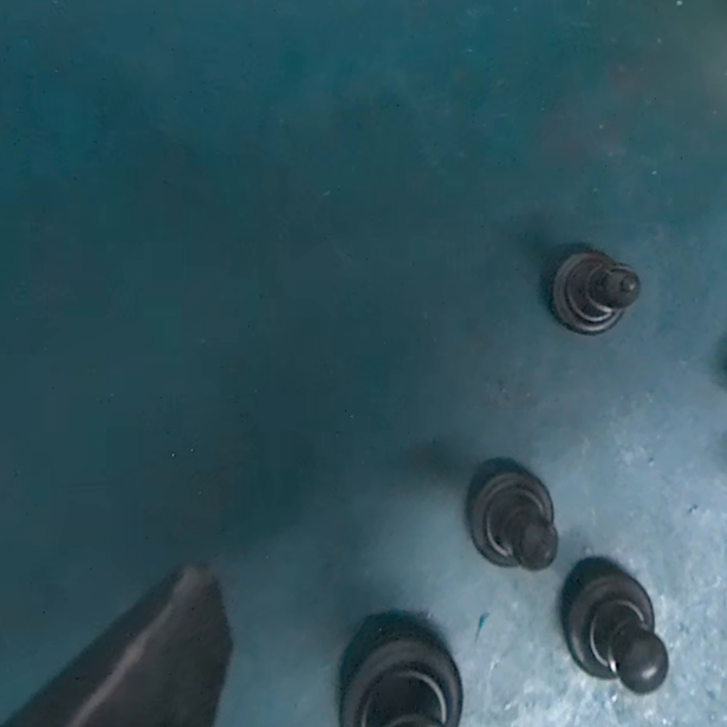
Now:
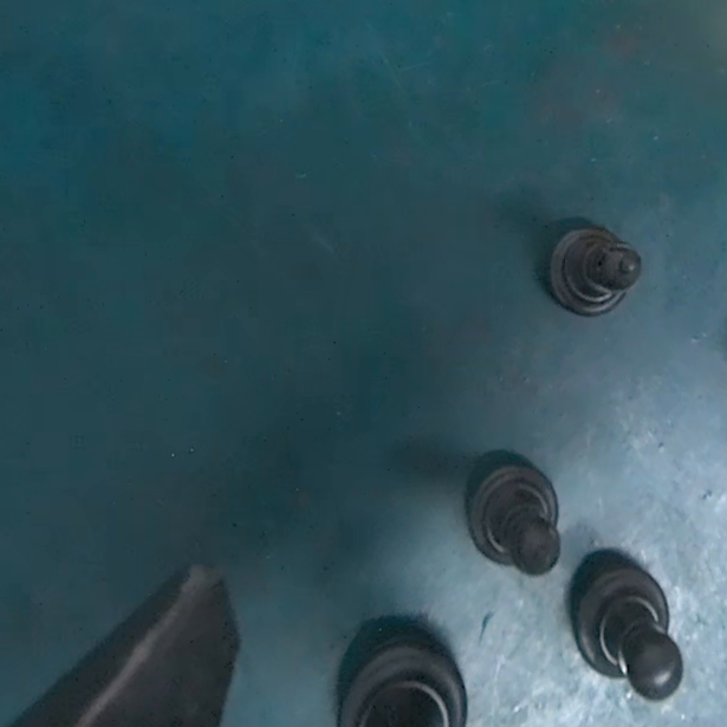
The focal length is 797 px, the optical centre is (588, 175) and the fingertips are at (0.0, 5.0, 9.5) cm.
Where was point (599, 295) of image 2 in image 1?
[599, 314]
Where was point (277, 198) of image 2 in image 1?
[302, 212]
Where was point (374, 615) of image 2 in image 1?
[376, 610]
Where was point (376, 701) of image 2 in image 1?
[378, 689]
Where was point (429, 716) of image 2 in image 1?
[429, 701]
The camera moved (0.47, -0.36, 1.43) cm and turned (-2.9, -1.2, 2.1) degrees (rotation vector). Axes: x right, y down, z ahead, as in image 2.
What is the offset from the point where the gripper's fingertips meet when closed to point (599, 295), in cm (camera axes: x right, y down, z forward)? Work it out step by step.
Match in image 1: (599, 314)
Lens distortion: small, but non-square pixels can throw off triangulation
Estimated depth ≈ 17.6 cm
Right of the camera ≈ 0.2 cm
Down from the camera ≈ 2.5 cm
From the fingertips = (right, down, depth) − fingertips = (0.2, 2.5, 17.6) − (0.0, 5.0, 9.5) = (0.2, -2.5, 8.1) cm
Between the fingers? no
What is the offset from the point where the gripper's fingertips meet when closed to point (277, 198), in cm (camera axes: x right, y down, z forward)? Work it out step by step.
Match in image 1: (302, 212)
Lens distortion: small
Without the rotation = (302, 212) rotated by (2.9, 1.2, -2.1) degrees = (322, 182)
Disparity in x = 322 − 277 = 45 px
Pixels from centre = 322 − 588 = -266 px
Depth = (focal length × move right − pixels from centre × move ahead) / disparity = (797 × 0.47 − (-266) × 1.43) / 45 = (374.59 − (-380.38)) / 45 = 754.97 / 45 = 16.8 cm
Right of the camera = (x − centre x) × depth / focal length = (277 − 588) × 16.8 / 797 = -6.6 cm
Down from the camera = (y − centre y) × depth / focal length = (198 − 175) × 16.8 / 797 = 0.5 cm
From the fingertips = (right, down, depth) − fingertips = (-6.6, 0.5, 16.8) − (0.0, 5.0, 9.5) = (-6.6, -4.5, 7.3) cm
Between the fingers? no
